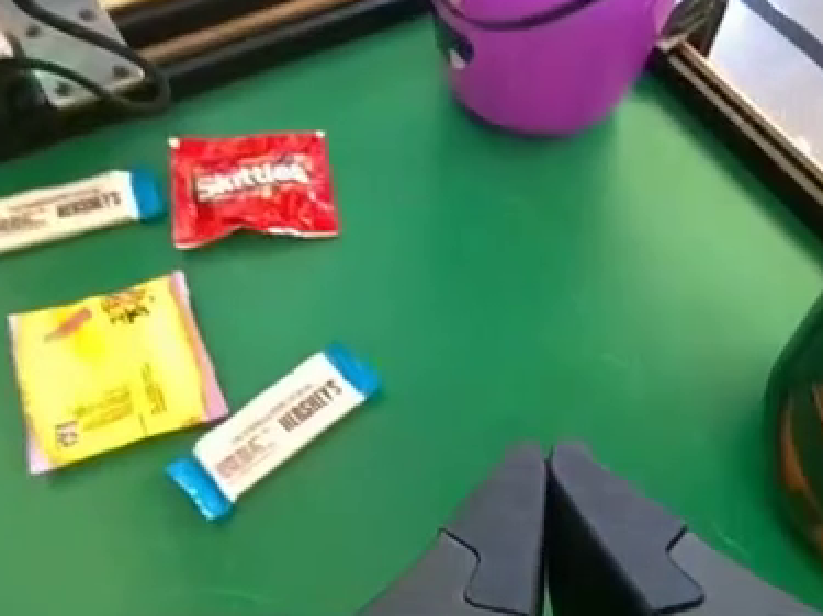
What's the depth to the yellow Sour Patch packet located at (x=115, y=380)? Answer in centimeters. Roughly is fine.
Roughly 32 centimetres from the viewpoint.
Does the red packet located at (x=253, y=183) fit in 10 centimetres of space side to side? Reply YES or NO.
YES
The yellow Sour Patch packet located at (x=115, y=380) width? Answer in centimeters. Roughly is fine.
I'd say 8 centimetres.
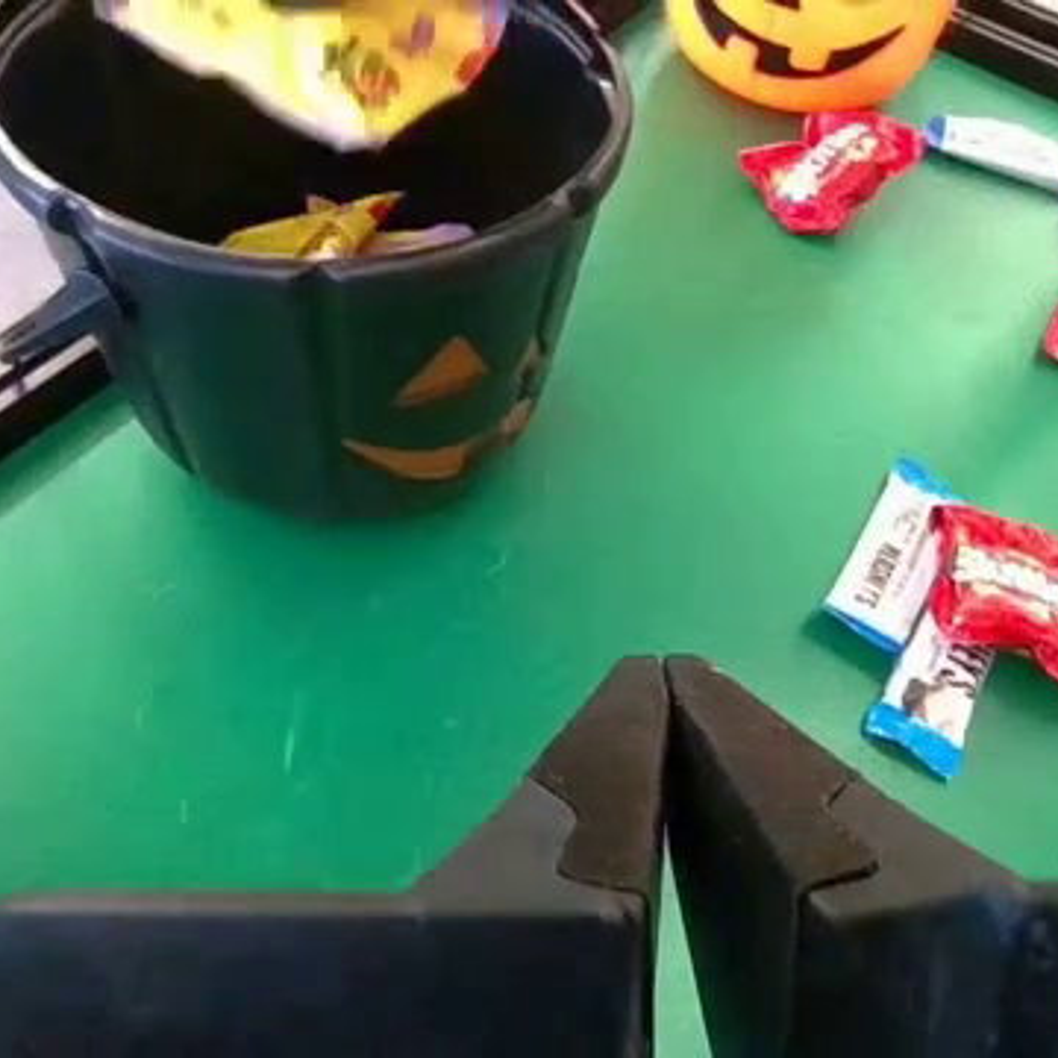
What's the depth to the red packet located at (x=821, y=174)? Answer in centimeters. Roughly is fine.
Roughly 46 centimetres from the viewpoint.
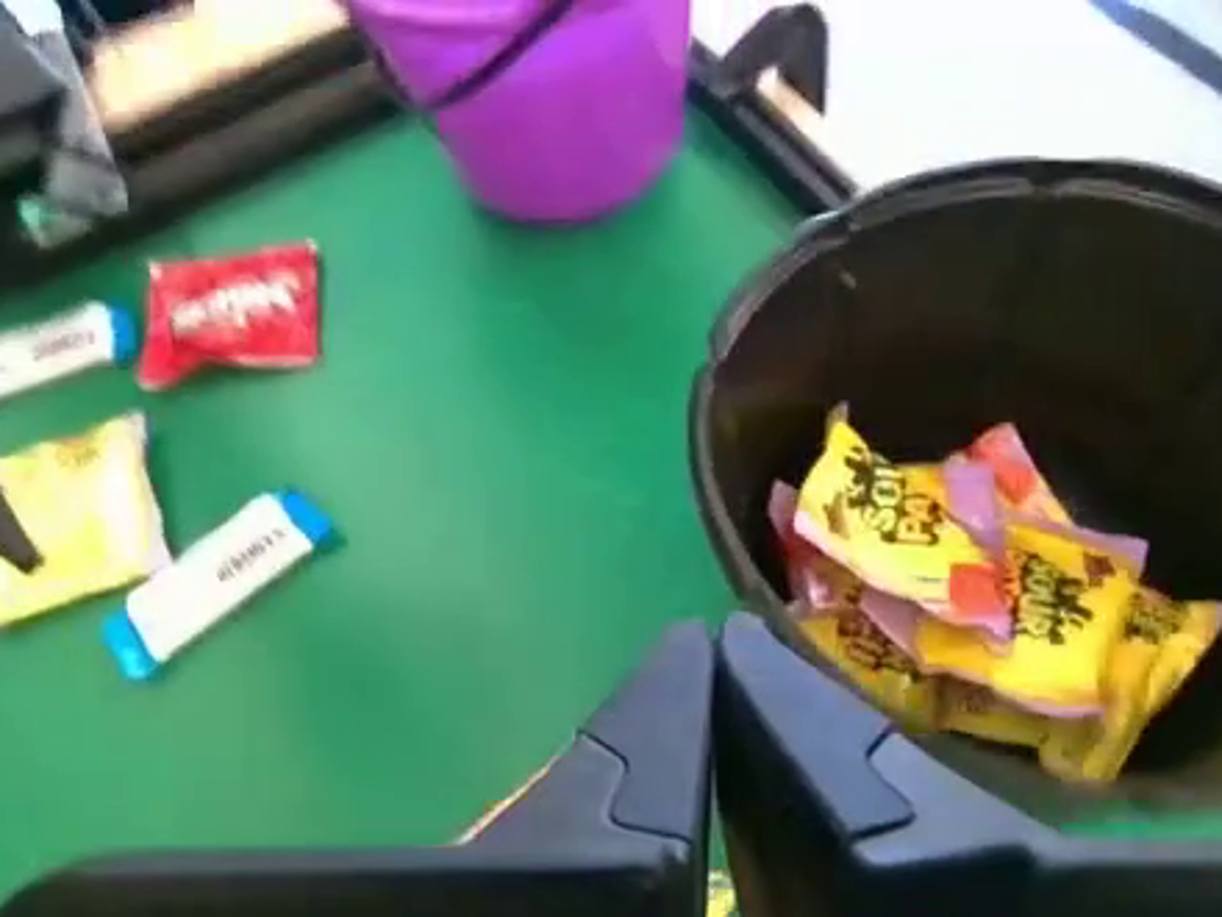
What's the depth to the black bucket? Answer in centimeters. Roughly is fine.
Roughly 28 centimetres from the viewpoint.
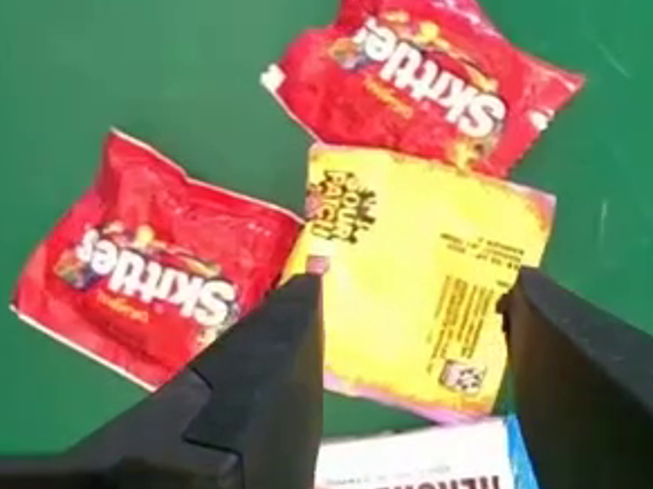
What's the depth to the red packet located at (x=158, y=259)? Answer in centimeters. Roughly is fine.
Roughly 24 centimetres from the viewpoint.
